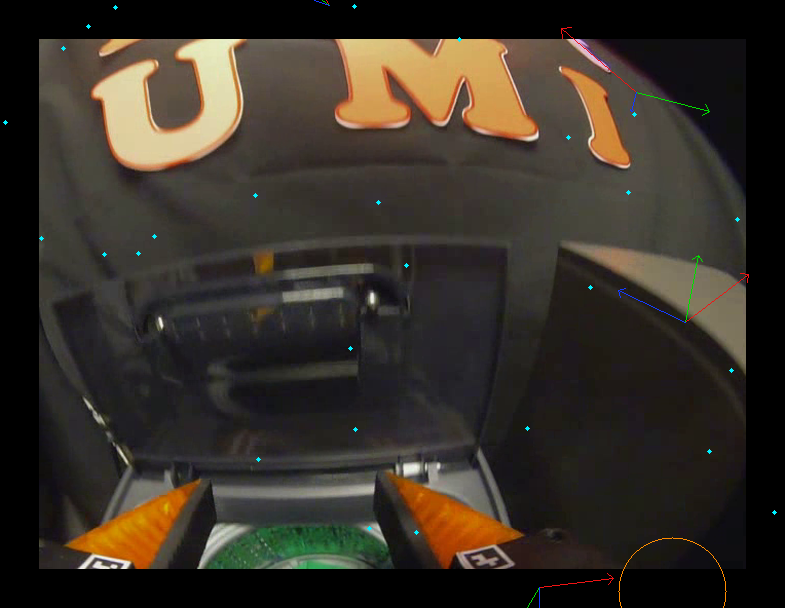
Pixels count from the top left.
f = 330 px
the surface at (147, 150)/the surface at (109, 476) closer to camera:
The surface at (147, 150).
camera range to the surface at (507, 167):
53.7 centimetres.
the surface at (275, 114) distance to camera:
42.7 centimetres.
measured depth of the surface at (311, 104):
43.1 centimetres.
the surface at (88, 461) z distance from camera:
44.0 centimetres.
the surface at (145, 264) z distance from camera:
48.4 centimetres.
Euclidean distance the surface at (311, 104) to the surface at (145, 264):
44.8 centimetres.
